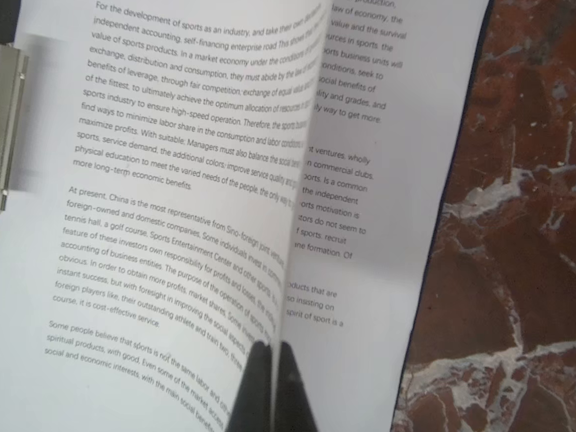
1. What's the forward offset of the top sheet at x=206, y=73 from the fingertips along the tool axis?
Approximately 4 in.
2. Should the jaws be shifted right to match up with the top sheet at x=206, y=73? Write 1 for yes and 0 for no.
0
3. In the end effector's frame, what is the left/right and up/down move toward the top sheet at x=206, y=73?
To line the gripper up with the top sheet at x=206, y=73 in its own frame, it should move 1 in left and 2 in up.
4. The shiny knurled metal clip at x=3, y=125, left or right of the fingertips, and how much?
Roughly 4 in left for the shiny knurled metal clip at x=3, y=125.
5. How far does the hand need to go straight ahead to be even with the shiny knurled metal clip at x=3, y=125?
The shiny knurled metal clip at x=3, y=125: 3 in.
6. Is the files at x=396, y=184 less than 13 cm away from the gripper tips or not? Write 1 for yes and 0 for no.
1
